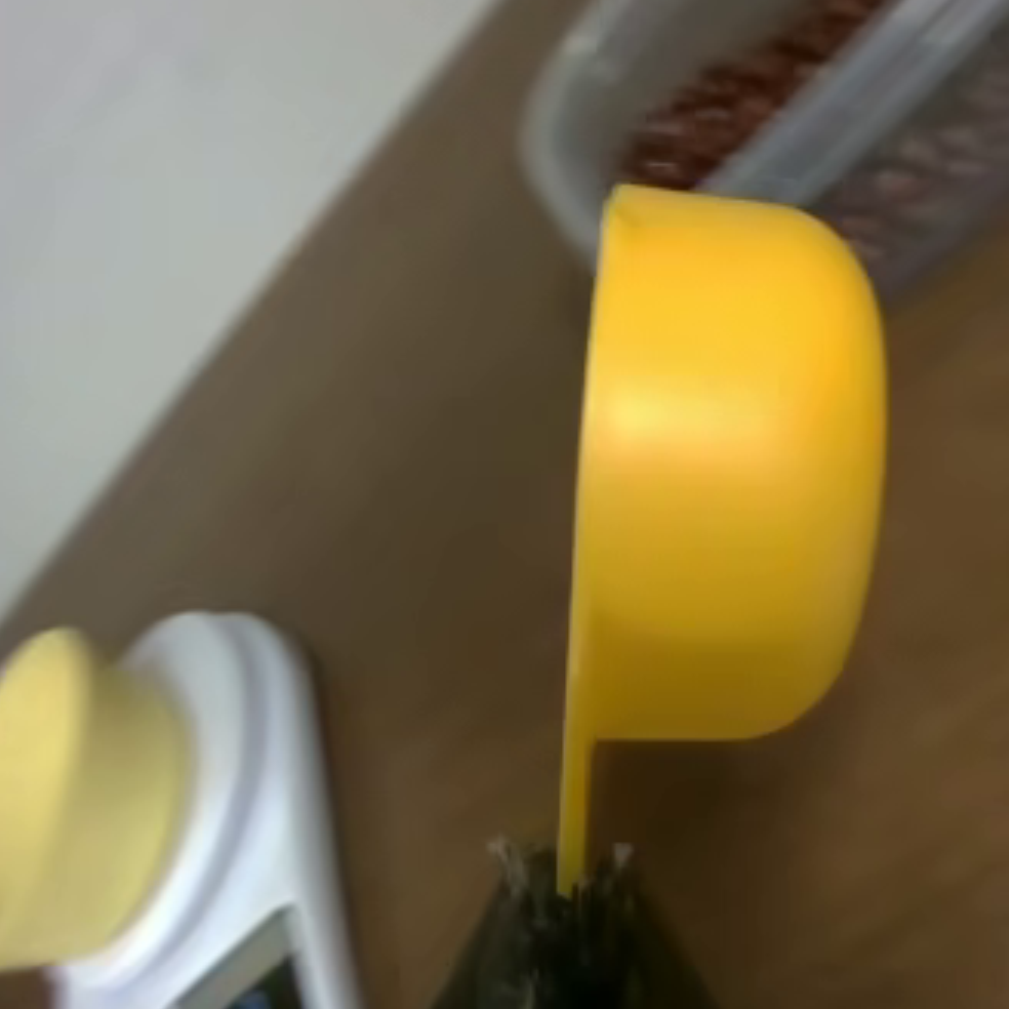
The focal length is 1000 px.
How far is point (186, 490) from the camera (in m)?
0.569
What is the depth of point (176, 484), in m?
0.583
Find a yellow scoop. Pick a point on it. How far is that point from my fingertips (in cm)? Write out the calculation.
Where the fingertips would meet: pixel (585, 900), depth ≈ 9.5 cm
Yellow scoop: pixel (730, 484), depth ≈ 9.1 cm
Ahead = object depth - fingertip depth = 9.1 - 9.5 = -0.4 cm
Right of the fingertips ≈ 1.3 cm
Down from the fingertips ≈ -3.9 cm
Total distance = √(ahead² + right² + down²) = √((-0.4)² + 1.3² + (-3.9)²) = 4.1 cm
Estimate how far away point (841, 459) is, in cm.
9.4
